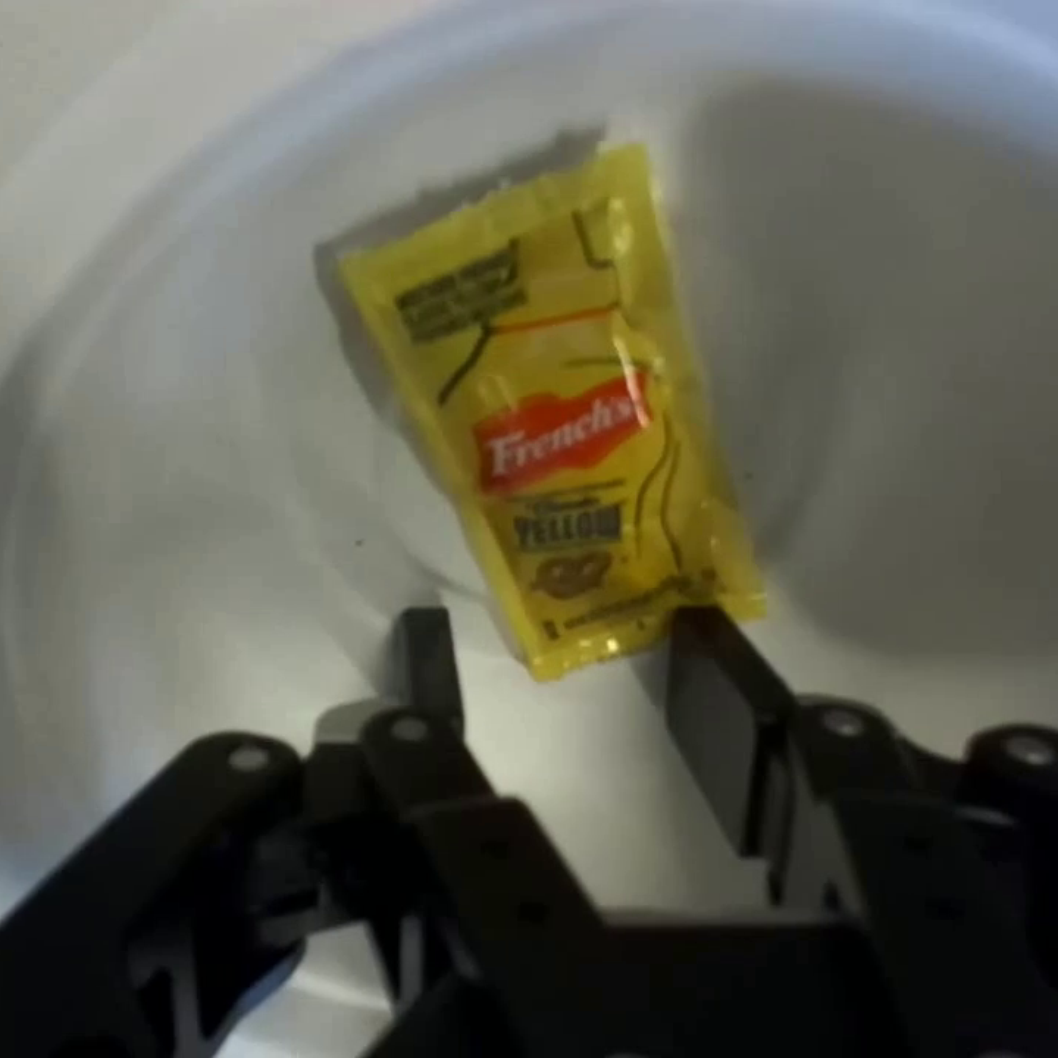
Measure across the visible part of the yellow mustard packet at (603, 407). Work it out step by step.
Actual size ≈ 4.0 cm
Endpoints: (430, 461), (698, 378)
Size in the image = √((698 − 430)² + (461 − 378)²) = 281 px
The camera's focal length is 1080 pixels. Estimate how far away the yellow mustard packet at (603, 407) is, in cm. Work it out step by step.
Distance = focal length × actual size ÷ size in the image = 1080 × 4.0 ÷ 281 = 15.4 cm
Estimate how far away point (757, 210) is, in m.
0.150
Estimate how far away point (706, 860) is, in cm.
18.0
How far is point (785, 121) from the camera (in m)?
0.145
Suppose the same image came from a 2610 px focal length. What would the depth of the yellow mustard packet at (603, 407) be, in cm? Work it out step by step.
Distance = focal length × actual size ÷ size in the image = 2610 × 4.0 ÷ 281 = 37.2 cm
